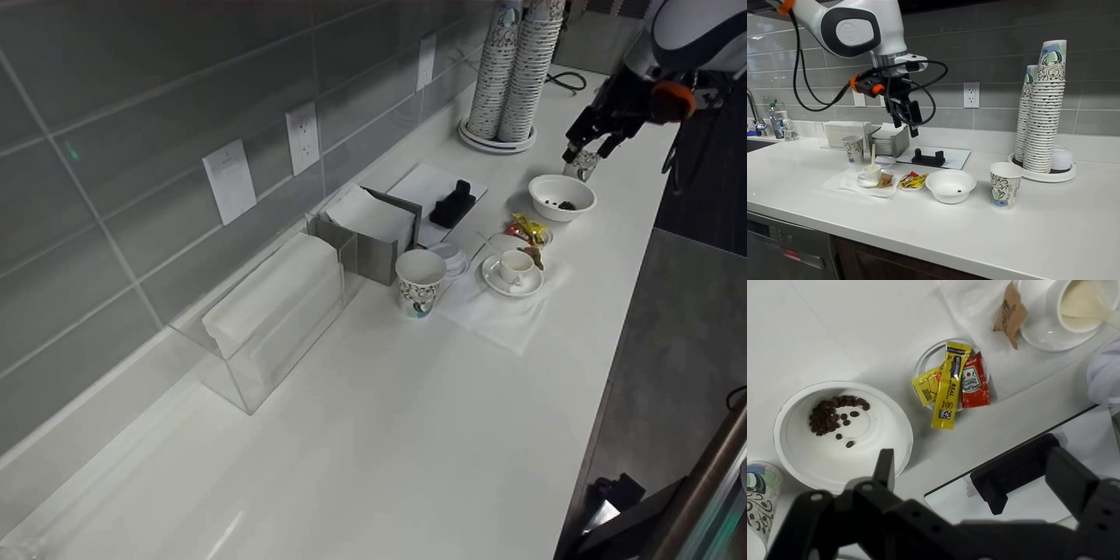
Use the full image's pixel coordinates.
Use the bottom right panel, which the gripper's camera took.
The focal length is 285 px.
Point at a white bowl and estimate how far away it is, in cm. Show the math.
Pixel: (823, 460)
Opposite edges: (777, 454), (905, 415)
Span in the image = √((905 - 777)² + (454 - 415)²) = 134 px
Actual span ≈ 15.2 cm
Distance = focal length · actual span / span in the image = 285 · 15.2 / 134 = 32.3 cm
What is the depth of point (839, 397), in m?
0.345
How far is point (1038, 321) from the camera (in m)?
0.321
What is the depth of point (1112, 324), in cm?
27.6
